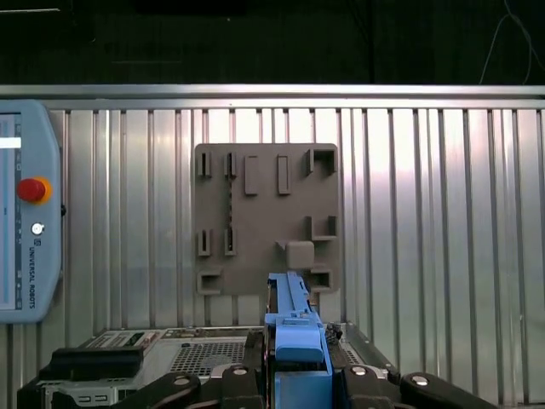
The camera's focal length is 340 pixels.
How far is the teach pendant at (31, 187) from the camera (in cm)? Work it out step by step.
Real size ~ 29.0 cm
Opposite edges: (31, 100), (31, 322)
Size in the image = 322 - 100 = 222 px
Distance = focal length * real size / size in the image = 340 * 29.0 / 222 = 44.4 cm
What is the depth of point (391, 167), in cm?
50.8
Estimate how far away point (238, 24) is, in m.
1.31
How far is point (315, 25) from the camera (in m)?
1.33
